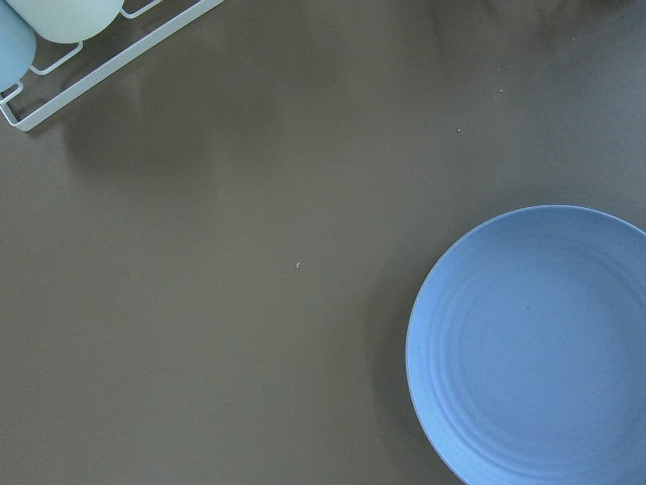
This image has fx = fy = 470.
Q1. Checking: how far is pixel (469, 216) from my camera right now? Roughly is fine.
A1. 38 cm

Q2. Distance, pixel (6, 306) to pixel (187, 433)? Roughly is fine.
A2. 18 cm

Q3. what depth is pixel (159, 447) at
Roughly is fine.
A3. 37 cm

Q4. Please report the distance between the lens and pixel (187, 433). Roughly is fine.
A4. 37 cm

